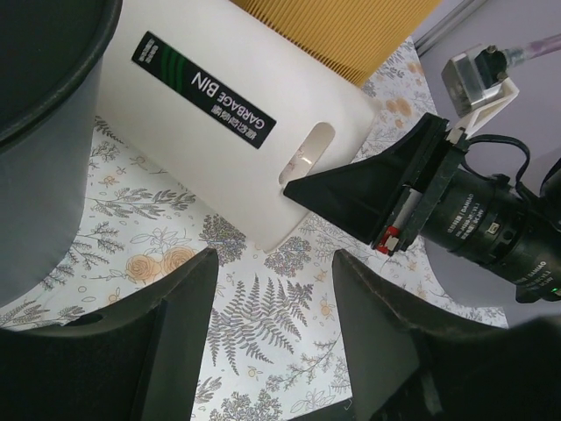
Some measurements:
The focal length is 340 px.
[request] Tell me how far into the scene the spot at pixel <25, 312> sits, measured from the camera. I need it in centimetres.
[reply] Estimated at 28.8 cm.
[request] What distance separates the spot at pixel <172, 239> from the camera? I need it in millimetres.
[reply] 373 mm or so.
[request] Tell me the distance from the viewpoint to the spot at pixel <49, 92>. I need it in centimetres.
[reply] The camera is 10.8 cm from the spot at pixel <49, 92>.
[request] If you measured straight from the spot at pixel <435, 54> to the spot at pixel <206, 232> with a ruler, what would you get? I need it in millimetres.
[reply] They're about 754 mm apart.
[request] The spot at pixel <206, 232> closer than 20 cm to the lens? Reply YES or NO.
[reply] NO
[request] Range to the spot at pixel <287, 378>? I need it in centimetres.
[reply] 38.6 cm from the camera.
